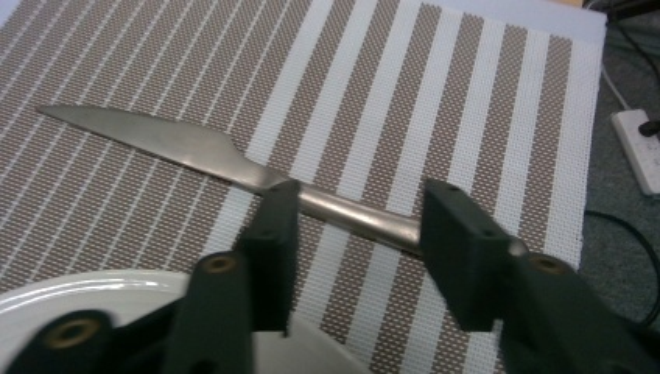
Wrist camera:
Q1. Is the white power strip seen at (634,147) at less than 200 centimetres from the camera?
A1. Yes.

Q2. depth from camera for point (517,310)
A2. ~6.5 centimetres.

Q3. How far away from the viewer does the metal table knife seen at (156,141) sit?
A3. ~15.4 centimetres.

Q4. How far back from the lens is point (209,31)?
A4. ~17.6 centimetres.

